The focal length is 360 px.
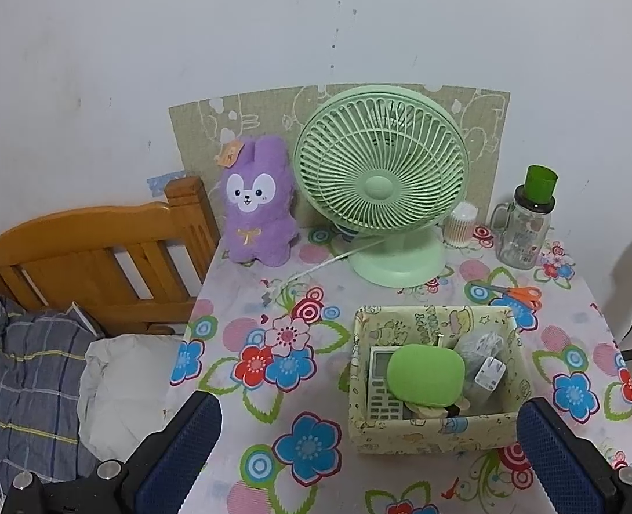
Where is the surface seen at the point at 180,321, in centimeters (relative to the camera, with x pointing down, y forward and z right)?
(16.1, 88.7, -36.3)

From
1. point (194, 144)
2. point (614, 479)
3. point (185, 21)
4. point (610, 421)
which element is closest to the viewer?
point (614, 479)

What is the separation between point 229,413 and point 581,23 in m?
0.839

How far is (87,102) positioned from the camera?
0.552 m

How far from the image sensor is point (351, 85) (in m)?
0.538

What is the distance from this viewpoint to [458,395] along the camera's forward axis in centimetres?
35.7

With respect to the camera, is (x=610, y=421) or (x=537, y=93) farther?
(x=537, y=93)

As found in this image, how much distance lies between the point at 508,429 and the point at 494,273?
0.334 metres

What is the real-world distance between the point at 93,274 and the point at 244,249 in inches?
19.60

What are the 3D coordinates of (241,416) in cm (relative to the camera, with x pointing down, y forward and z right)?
(20.7, 43.1, -10.4)

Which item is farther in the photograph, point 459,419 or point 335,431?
point 335,431

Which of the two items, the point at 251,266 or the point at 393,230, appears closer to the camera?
the point at 393,230

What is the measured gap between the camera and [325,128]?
1.300 ft

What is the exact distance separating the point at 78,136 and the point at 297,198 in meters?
0.501

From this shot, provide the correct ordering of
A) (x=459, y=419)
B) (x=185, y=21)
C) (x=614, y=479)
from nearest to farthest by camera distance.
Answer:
(x=614, y=479), (x=459, y=419), (x=185, y=21)

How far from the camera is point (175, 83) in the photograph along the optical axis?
0.542 meters

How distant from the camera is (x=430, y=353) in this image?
395 mm

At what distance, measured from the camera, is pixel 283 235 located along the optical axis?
620 millimetres

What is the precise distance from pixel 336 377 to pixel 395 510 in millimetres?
195

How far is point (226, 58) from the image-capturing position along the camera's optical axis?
0.515 meters

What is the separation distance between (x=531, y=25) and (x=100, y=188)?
0.890 m

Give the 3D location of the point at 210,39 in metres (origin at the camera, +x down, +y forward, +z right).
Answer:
(-0.359, 0.491, -0.184)

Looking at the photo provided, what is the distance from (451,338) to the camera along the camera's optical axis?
430 millimetres
